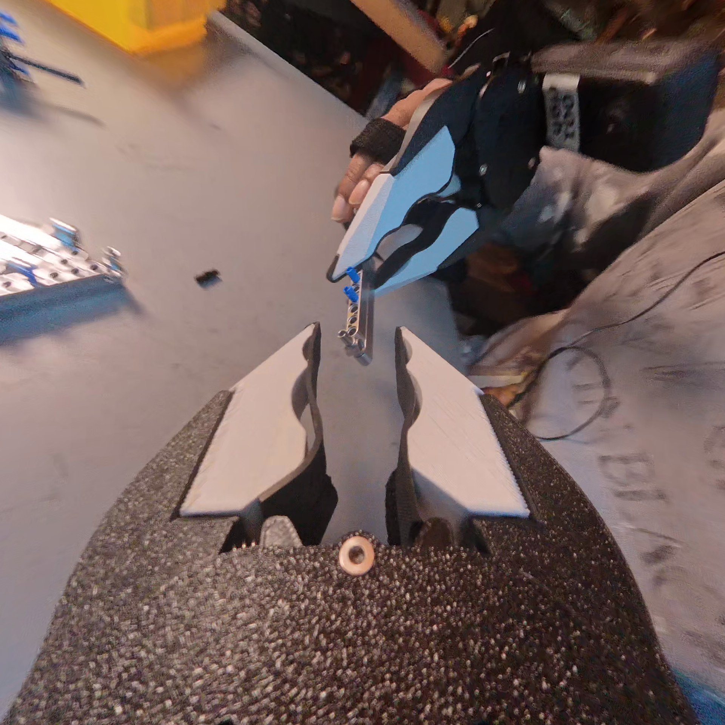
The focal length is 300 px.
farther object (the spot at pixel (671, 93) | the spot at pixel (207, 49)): The spot at pixel (207, 49).
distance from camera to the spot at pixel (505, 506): 6 cm.
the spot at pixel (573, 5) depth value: 445 cm.
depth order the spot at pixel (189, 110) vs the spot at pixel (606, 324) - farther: The spot at pixel (189, 110).
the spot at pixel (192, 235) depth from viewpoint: 21 cm.
